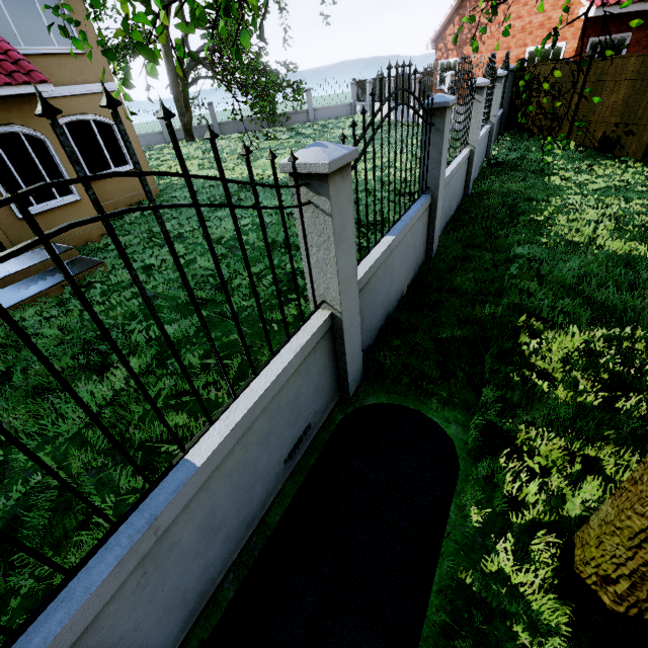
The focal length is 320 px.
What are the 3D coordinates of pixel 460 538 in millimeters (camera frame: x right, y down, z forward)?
(1062, 1670, 2527)

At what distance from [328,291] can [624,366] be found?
10.9ft

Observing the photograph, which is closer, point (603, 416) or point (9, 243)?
point (603, 416)

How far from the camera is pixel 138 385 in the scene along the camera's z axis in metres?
1.55

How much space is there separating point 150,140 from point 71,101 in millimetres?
19189

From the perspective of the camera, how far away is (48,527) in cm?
262

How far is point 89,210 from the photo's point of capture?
27.0 feet

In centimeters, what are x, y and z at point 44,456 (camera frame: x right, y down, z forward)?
(-279, 132, 323)

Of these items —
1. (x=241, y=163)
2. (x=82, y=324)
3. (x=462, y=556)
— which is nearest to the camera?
(x=462, y=556)

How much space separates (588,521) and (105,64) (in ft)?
46.9

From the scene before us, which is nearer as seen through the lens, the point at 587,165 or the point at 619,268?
the point at 619,268

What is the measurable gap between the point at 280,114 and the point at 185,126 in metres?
7.20

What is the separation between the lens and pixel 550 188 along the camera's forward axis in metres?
8.59

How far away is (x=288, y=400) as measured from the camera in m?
2.75

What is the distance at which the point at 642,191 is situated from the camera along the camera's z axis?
7621 millimetres

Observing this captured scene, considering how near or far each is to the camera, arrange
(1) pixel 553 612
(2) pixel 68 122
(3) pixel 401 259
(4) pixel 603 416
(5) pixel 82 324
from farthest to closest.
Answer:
1. (2) pixel 68 122
2. (5) pixel 82 324
3. (3) pixel 401 259
4. (4) pixel 603 416
5. (1) pixel 553 612

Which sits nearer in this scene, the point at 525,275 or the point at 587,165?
the point at 525,275

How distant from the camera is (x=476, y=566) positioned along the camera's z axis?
2.37 meters

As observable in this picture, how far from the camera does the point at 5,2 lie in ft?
25.2

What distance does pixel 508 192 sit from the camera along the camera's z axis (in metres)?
8.45

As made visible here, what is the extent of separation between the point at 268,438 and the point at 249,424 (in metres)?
0.38

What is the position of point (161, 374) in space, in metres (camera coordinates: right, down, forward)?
(-2.02, 0.62, 4.02)

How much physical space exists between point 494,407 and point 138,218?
1058cm
